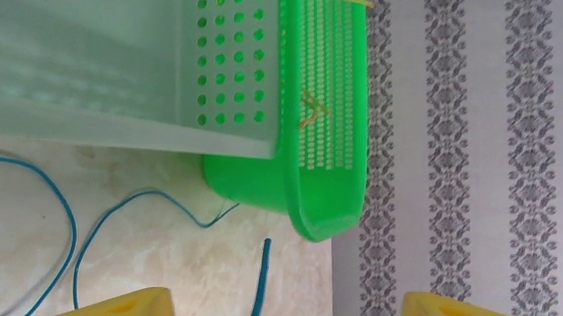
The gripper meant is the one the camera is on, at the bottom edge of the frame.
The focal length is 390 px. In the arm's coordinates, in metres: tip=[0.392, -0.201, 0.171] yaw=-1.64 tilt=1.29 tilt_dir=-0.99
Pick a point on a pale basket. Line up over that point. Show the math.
Pale basket: at (222, 43)
Spot straight below the gripper: left of the image
Error right in the image ~ 0.142 m
Error up in the image ~ 0.153 m
Image right, in the arm's axes = (cos(yaw), sin(yaw)) = (cos(-1.64), sin(-1.64)) = (-0.069, -0.998)
Image up, in the arm's axes = (-sin(yaw), cos(yaw)) = (0.998, -0.069)
Move = error right * image right + error up * image up = 0.142 * (-0.069, -0.998) + 0.153 * (0.998, -0.069) = (0.143, -0.152) m
Target = tip + move = (0.392, -0.201) + (0.143, -0.152) = (0.535, -0.353) m
Distance to move = sqrt(0.143**2 + (-0.152)**2) = 0.209 m
Lined up before moving (within 0.02 m)? 0.209 >= 0.02, so no
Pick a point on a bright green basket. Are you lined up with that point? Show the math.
Bright green basket: at (332, 124)
Spot straight below the gripper: left of the image
Error right in the image ~ 0.386 m
Error up in the image ~ 0.155 m
Image right, in the arm's axes = (cos(yaw), sin(yaw)) = (cos(-1.64), sin(-1.64)) = (-0.069, -0.998)
Image up, in the arm's axes = (-sin(yaw), cos(yaw)) = (0.998, -0.069)
Move = error right * image right + error up * image up = 0.386 * (-0.069, -0.998) + 0.155 * (0.998, -0.069) = (0.128, -0.396) m
Target = tip + move = (0.392, -0.201) + (0.128, -0.396) = (0.520, -0.597) m
Distance to move = sqrt(0.128**2 + (-0.396)**2) = 0.416 m
Lined up (within 0.02 m)? 0.416 >= 0.02, so no
